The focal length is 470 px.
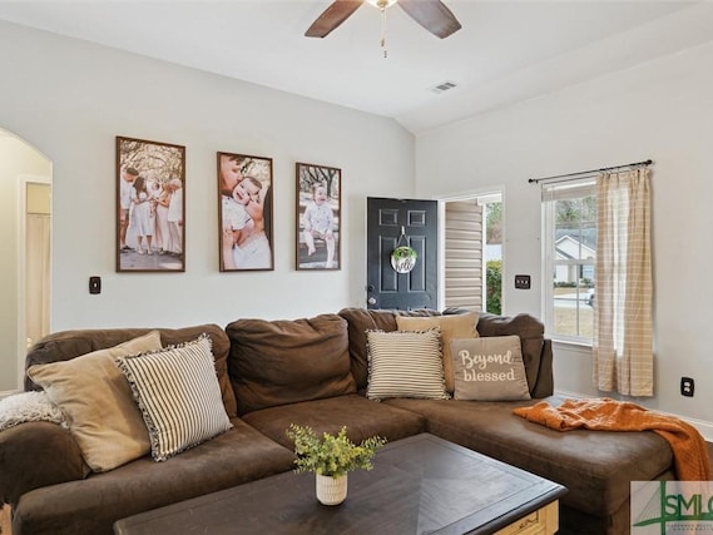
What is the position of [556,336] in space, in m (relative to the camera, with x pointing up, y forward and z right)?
(-0.62, 4.25, 1.80)

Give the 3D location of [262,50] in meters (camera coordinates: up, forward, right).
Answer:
(1.66, 3.62, -0.72)

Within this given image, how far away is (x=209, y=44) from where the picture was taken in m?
3.52

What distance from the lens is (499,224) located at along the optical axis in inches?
246

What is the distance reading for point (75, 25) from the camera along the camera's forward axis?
3275 mm

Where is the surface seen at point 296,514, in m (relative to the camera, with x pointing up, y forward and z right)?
(-0.72, 1.39, -0.18)

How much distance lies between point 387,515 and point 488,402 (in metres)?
1.36

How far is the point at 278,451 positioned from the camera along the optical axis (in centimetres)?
195

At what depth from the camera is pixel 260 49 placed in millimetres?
3602

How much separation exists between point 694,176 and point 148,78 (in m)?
4.15

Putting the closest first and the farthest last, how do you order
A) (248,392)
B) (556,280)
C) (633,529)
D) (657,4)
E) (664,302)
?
(633,529)
(248,392)
(657,4)
(664,302)
(556,280)

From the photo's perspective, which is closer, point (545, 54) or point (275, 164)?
point (545, 54)

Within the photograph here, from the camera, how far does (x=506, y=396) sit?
261 centimetres

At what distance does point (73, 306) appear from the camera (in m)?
3.41

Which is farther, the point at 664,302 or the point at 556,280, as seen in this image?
the point at 556,280

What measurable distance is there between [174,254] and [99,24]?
1696 mm

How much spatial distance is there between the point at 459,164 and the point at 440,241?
34.4 inches

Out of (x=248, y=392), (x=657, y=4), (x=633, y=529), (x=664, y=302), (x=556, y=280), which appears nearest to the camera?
(x=633, y=529)

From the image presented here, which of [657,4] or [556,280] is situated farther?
[556,280]

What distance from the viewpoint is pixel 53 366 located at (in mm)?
1879

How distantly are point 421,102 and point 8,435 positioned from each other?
168 inches

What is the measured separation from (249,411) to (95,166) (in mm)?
2295

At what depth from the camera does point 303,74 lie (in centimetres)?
408
